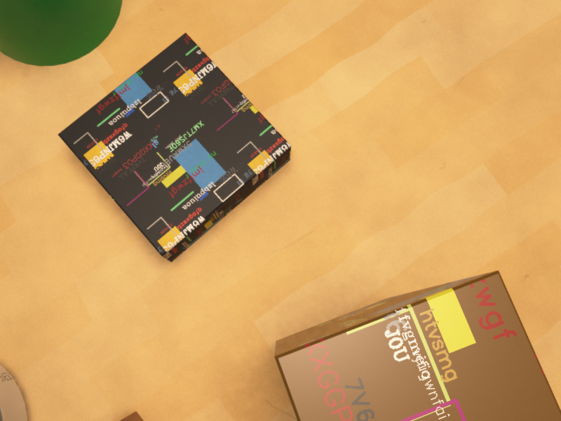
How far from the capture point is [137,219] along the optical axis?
291mm

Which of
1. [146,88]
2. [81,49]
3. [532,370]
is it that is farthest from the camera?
[81,49]

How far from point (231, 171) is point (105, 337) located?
11.0 centimetres

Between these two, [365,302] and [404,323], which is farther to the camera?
[365,302]

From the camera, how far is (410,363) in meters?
0.15

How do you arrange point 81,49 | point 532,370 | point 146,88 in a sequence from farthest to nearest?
point 81,49 → point 146,88 → point 532,370

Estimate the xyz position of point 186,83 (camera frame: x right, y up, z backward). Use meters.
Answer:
(-0.049, 0.067, -0.305)

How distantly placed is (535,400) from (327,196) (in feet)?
0.61

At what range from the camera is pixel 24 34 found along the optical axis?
0.30 meters

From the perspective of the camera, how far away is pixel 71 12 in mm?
299

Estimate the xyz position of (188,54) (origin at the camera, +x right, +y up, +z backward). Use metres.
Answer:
(-0.048, 0.083, -0.308)

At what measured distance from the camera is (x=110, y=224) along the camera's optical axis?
1.045 feet

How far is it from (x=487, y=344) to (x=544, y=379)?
0.65 inches

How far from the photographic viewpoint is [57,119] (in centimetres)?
33.0

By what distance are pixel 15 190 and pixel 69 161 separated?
0.03 m

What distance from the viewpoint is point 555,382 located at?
0.996ft

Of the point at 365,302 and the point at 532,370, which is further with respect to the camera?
the point at 365,302

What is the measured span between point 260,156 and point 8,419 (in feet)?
0.57

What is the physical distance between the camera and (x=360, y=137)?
12.96 inches

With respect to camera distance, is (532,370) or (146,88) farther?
(146,88)

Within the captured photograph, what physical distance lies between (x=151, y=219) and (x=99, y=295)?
0.06m

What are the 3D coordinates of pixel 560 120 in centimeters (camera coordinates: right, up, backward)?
(16.0, 5.1, -33.2)

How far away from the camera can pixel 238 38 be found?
340mm
